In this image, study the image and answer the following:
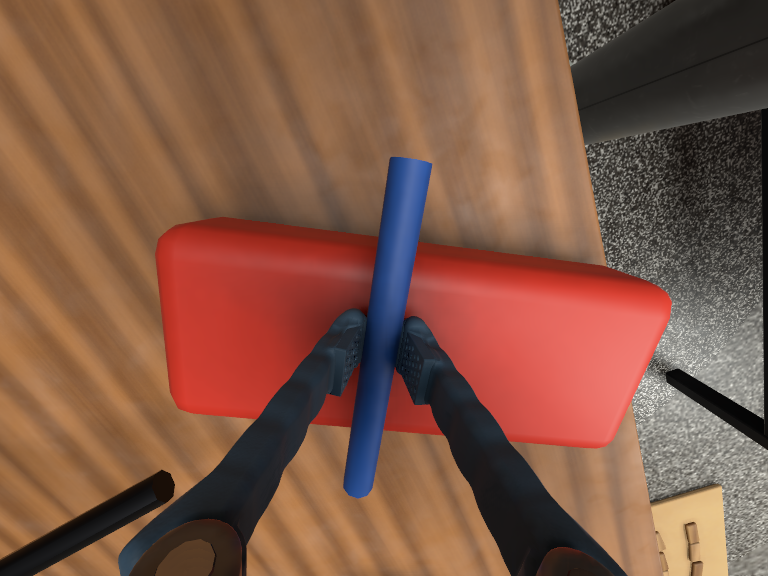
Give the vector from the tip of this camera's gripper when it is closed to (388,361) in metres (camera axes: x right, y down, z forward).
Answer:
(0.004, 0.010, -0.013)

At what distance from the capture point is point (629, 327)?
0.194 metres

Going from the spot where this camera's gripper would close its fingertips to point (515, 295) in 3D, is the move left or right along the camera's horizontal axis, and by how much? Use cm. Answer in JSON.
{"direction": "right", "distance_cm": 8.3}

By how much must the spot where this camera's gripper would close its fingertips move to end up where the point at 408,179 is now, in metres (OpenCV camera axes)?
(0.013, -0.076, -0.043)

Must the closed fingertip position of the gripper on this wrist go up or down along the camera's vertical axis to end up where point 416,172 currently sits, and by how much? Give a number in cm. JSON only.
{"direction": "up", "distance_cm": 7.9}

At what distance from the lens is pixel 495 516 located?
87 mm

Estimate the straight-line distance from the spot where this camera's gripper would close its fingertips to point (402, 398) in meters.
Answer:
0.060

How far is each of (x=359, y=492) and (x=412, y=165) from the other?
19.2cm

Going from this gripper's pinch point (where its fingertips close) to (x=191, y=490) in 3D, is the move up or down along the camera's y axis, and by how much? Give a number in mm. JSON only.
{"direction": "down", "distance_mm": 17}

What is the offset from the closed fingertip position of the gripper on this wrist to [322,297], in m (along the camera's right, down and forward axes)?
(-0.035, -0.023, 0.009)

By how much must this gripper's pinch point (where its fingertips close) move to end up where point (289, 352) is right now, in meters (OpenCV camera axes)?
(-0.059, 0.013, 0.020)

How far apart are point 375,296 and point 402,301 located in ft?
0.045

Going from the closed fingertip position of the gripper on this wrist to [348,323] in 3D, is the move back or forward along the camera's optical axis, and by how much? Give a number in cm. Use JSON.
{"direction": "back", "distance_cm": 2.0}

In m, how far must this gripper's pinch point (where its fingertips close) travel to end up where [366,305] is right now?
0.023

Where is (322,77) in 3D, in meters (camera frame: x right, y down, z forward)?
(-0.044, -0.150, 0.215)

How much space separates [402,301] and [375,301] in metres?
0.014

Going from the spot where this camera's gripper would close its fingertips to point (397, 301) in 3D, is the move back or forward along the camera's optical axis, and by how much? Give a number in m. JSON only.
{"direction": "back", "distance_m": 0.024}

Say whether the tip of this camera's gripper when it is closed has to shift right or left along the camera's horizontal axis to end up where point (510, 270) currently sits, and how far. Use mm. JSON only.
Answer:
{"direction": "right", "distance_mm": 82}

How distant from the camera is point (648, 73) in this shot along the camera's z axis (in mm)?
373

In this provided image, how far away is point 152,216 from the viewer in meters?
0.243
